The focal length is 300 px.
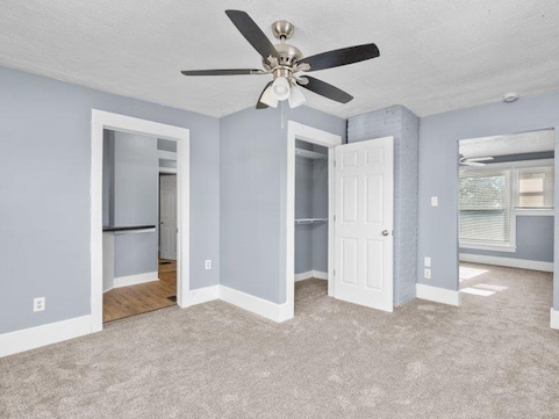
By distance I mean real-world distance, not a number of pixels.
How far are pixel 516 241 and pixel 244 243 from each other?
5729 mm

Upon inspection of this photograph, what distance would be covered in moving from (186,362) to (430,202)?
134 inches

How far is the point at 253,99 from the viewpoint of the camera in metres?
3.46

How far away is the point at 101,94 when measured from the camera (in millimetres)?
3309

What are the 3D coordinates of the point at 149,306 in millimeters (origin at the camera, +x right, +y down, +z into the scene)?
(-1604, 1218, 3947)

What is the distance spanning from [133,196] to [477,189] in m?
7.03

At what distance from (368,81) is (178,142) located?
7.94 feet

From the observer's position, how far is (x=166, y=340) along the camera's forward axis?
2983mm

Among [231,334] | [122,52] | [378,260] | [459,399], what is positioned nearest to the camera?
[459,399]

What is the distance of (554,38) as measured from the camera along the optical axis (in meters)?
2.02

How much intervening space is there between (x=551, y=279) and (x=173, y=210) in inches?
297

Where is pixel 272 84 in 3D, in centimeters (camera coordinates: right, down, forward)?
(-4, -82, 197)

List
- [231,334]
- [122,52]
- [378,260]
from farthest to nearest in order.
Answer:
1. [378,260]
2. [231,334]
3. [122,52]

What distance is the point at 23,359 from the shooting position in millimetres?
2725

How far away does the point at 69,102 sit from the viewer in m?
3.13

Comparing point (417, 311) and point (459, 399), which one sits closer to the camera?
point (459, 399)

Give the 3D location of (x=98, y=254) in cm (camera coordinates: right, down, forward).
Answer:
(-184, 46, 329)

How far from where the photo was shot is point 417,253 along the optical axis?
4.06 m

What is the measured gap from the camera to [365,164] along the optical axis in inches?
148

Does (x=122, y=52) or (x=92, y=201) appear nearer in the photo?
(x=122, y=52)

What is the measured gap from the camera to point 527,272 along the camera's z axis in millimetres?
5430

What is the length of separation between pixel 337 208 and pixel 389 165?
36.8 inches
